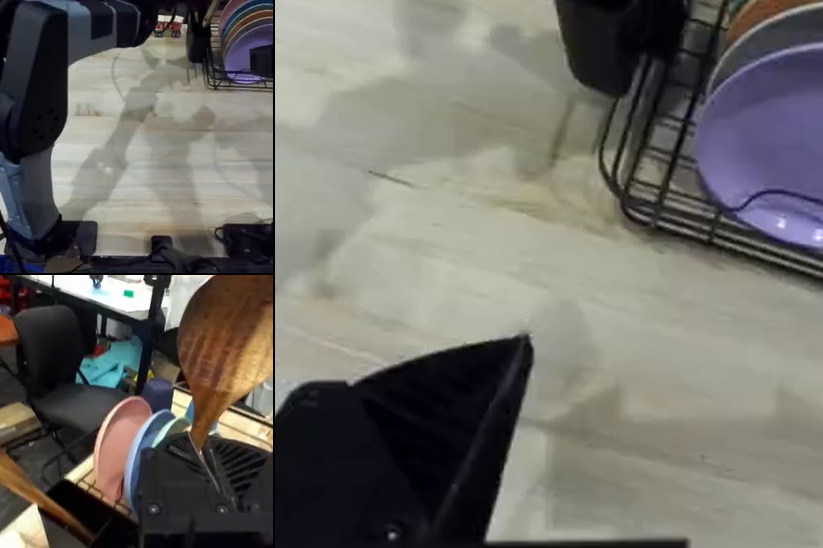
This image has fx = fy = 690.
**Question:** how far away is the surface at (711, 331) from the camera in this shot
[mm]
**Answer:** 457 mm

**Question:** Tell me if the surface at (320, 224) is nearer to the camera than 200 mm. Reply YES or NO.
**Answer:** NO

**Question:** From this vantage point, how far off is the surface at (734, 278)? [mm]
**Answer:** 465 mm

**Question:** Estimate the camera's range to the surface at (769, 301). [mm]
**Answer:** 460 mm

